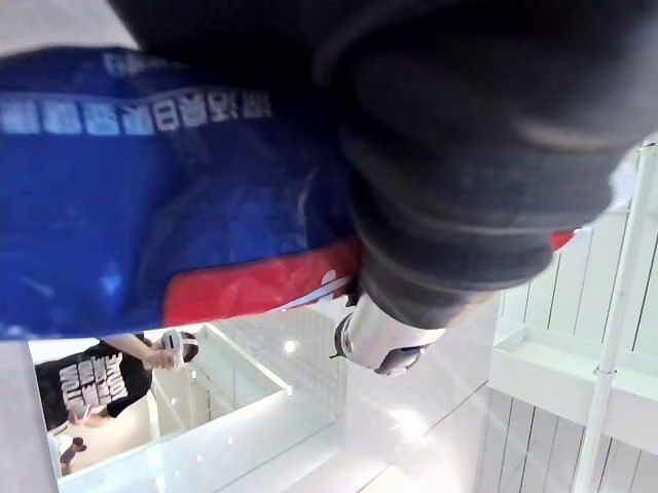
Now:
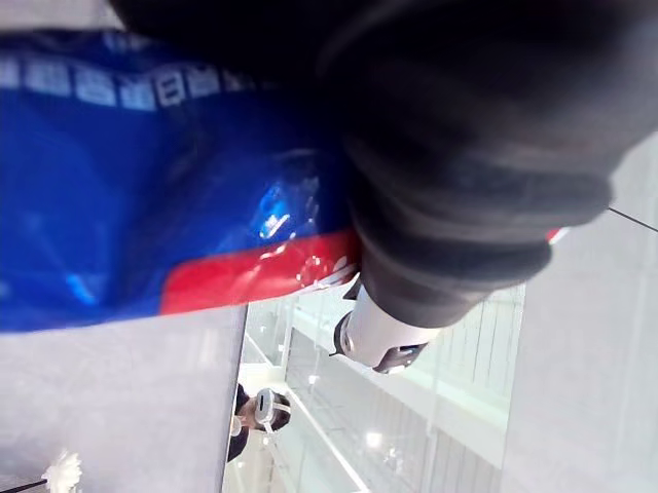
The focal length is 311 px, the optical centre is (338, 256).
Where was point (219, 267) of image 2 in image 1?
moved
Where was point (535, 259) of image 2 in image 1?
on the gripper
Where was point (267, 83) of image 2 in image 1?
moved
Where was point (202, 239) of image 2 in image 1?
moved
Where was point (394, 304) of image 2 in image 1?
on the gripper
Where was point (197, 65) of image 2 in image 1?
on the gripper
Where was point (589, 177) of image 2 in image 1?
on the gripper
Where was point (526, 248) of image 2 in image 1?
on the gripper
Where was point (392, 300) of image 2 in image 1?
on the gripper
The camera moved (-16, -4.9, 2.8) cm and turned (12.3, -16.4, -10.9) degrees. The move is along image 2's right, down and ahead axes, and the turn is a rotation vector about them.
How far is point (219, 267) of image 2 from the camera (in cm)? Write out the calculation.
Match in image 1: it moved, so can't triangulate
Estimated depth ≈ 8.6 cm
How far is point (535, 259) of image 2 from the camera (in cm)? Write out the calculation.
Match in image 1: it moves with the camera, so can't triangulate
Estimated depth ≈ 9.0 cm
